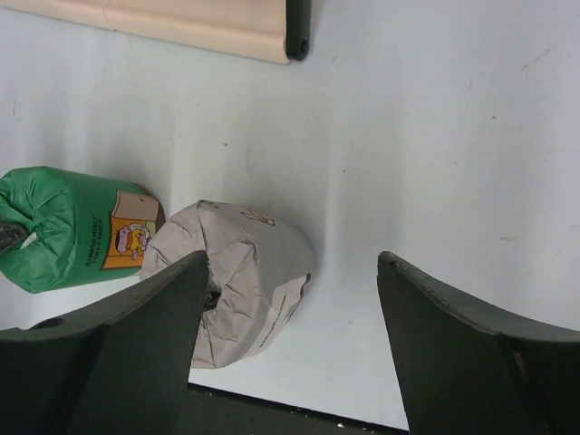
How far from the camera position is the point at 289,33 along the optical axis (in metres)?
0.306

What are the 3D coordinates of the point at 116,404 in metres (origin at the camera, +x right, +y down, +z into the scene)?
(-0.038, 0.039, 0.075)

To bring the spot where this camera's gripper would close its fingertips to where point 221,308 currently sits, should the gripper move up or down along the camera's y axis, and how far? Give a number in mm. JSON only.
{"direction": "down", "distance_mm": 40}

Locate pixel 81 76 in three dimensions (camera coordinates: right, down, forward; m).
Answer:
(-0.263, -0.177, 0.432)

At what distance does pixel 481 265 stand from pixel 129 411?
268 millimetres

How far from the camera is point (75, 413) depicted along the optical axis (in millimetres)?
65

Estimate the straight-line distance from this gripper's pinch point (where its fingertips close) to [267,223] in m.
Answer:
0.117

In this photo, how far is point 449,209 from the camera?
0.284 metres

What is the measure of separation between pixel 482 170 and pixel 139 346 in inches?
10.89

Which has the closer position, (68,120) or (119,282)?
(119,282)

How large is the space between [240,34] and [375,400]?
0.346m

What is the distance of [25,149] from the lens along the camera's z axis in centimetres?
46.0

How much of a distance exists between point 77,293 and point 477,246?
0.431 m

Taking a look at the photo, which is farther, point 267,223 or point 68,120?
point 68,120

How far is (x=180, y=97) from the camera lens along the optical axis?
1.242ft

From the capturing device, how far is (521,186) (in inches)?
10.55

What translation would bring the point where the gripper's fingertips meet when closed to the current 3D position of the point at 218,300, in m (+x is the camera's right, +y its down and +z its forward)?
(-0.049, 0.036, 0.084)

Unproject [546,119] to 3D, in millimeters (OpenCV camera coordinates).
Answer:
(190, -76, 264)

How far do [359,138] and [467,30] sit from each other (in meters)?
0.121

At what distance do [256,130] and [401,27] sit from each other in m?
0.157

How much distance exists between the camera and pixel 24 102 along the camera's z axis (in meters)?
0.465

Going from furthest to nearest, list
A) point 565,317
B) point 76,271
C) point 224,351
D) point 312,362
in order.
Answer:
1. point 312,362
2. point 76,271
3. point 565,317
4. point 224,351

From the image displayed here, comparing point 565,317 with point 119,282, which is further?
point 119,282

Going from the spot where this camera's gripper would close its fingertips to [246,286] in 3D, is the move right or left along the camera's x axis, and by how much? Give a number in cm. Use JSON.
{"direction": "left", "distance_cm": 2.9}

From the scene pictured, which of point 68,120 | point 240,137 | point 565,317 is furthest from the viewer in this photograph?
point 68,120

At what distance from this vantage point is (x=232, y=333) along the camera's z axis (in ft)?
0.727

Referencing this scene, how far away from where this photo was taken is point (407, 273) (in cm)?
11.5
